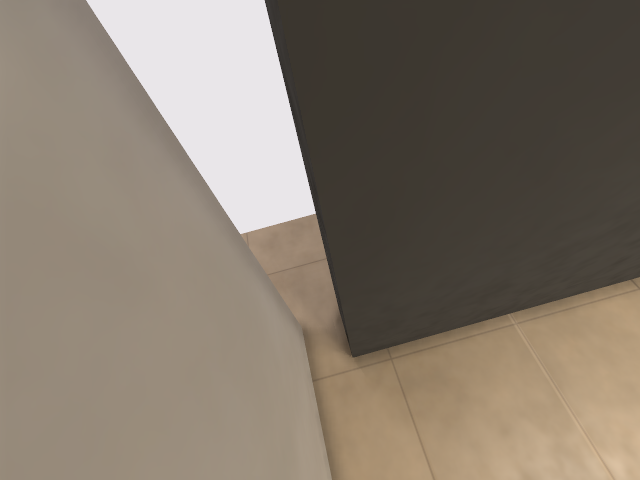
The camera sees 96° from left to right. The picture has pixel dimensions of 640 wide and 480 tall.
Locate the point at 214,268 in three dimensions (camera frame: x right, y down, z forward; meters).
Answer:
(-0.109, 0.029, 0.297)

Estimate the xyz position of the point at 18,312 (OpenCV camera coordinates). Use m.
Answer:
(-0.107, 0.026, 0.102)

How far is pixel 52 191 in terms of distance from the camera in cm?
13.0

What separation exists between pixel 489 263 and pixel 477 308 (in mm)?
265

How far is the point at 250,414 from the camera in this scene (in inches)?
11.27

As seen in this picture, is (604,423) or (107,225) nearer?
(107,225)

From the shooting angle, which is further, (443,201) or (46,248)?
(443,201)

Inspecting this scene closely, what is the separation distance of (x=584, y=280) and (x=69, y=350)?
91.9 cm

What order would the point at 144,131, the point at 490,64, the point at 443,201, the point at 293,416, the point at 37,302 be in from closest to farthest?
the point at 37,302 < the point at 490,64 < the point at 144,131 < the point at 443,201 < the point at 293,416

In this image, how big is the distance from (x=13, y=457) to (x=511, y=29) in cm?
28.2

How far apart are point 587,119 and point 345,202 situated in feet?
0.675

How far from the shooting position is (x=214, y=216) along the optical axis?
0.342 m

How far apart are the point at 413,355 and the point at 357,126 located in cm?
73.0

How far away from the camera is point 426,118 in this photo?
19.6 centimetres

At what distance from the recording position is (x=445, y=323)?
2.323 ft

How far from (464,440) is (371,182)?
0.719 meters

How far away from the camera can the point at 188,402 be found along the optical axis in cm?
18.9

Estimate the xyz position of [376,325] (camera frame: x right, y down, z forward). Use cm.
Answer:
(11.4, 17.2, 58.1)

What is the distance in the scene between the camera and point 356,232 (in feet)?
0.950

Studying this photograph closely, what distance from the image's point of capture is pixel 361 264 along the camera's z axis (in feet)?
1.144

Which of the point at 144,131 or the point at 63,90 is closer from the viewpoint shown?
the point at 63,90

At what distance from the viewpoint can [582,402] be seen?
66.6cm

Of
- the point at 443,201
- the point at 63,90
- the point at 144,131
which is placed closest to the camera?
the point at 63,90
